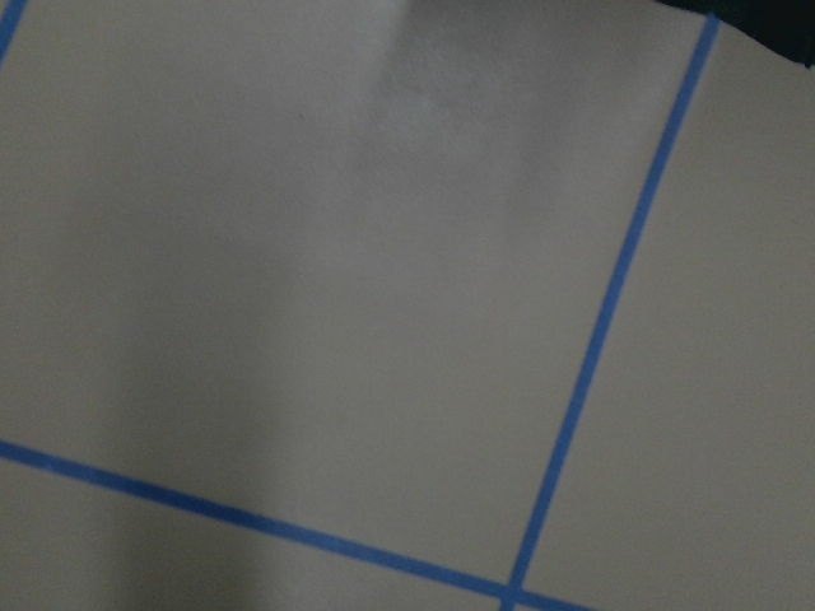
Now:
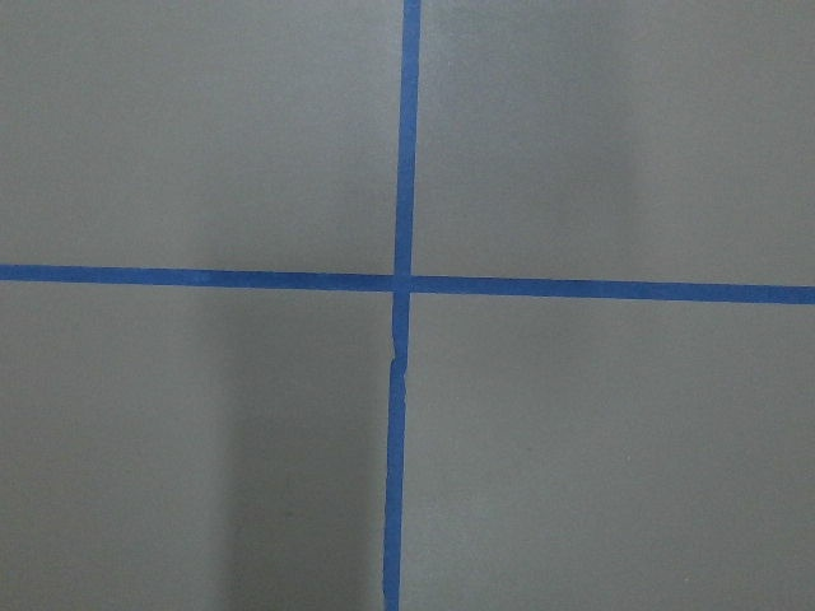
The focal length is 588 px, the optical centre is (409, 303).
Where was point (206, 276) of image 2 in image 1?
[344, 547]
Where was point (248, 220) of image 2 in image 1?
[399, 504]
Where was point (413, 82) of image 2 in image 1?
[579, 420]
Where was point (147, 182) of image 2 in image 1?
[312, 440]
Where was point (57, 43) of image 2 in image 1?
[262, 278]
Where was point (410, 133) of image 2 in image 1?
[564, 464]
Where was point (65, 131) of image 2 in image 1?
[244, 366]
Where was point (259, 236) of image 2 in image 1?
[404, 520]
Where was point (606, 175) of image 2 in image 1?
[707, 545]
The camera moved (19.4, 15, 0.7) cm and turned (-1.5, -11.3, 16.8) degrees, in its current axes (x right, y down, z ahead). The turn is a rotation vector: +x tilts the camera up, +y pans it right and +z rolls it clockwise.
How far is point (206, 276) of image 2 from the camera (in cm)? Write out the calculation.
Match in image 1: (344, 547)
Lens distortion: small
Corrected for the turn = (344, 547) rotated by (1.5, 11.3, -16.8) degrees = (530, 523)
Parallax in x = 530 - 206 = 324 px
Pixels from centre = 530 - 409 = 121 px
Depth = (focal length * move right - pixels from centre * move ahead) / parallax = (588 * 19.4 - 121 * 0.7) / 324 = (11407.2 - 84.7) / 324 = 11322.5 / 324 = 34.9 cm
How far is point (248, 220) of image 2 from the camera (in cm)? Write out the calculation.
Match in image 1: (399, 504)
Lens distortion: small
Corrected for the turn = (399, 504) rotated by (1.5, 11.3, -16.8) degrees = (572, 469)
Parallax in x = 572 - 248 = 324 px
Pixels from centre = 572 - 409 = 163 px
Depth = (focal length * move right - pixels from centre * move ahead) / parallax = (588 * 19.4 - 163 * 0.7) / 324 = (11407.2 - 114.1) / 324 = 11293.1 / 324 = 34.9 cm
